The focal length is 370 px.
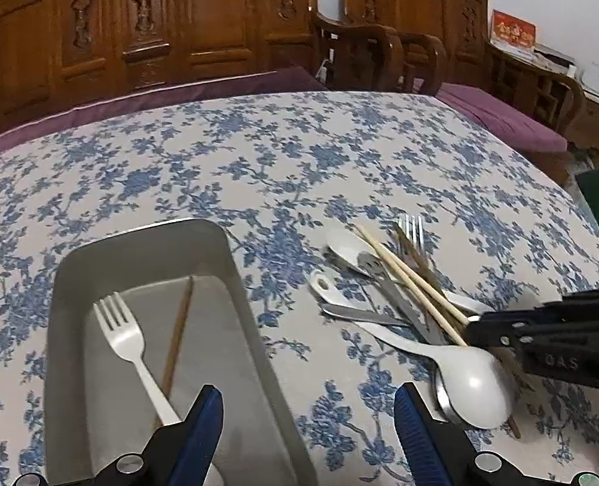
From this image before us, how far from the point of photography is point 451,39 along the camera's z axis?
130.9cm

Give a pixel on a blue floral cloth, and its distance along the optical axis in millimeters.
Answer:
(251, 156), 446 millimeters

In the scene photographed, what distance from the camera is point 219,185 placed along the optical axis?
0.389 m

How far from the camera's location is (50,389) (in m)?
0.149

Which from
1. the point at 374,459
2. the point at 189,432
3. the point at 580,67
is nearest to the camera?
the point at 189,432

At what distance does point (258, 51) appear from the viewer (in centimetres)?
115.8

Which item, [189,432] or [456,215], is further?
[456,215]

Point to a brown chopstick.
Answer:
(179, 335)

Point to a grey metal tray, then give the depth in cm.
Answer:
(72, 276), 22.2 cm

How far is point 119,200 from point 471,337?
1.196 feet

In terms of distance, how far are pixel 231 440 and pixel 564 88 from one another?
1493mm

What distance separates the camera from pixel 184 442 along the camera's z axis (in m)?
0.077

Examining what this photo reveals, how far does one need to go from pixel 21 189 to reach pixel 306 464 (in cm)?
49.4

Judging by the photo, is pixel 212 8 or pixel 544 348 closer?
pixel 544 348

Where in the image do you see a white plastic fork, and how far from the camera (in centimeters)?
(131, 341), 22.2 centimeters

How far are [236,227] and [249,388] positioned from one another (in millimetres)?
163

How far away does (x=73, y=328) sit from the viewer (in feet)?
0.694

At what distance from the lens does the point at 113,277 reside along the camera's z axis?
0.252 meters

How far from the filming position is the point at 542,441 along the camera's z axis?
0.593 feet

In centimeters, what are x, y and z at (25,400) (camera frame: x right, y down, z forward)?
(-19.3, 10.0, 18.5)

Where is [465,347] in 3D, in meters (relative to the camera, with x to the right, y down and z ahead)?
(0.112, 0.067, 0.221)
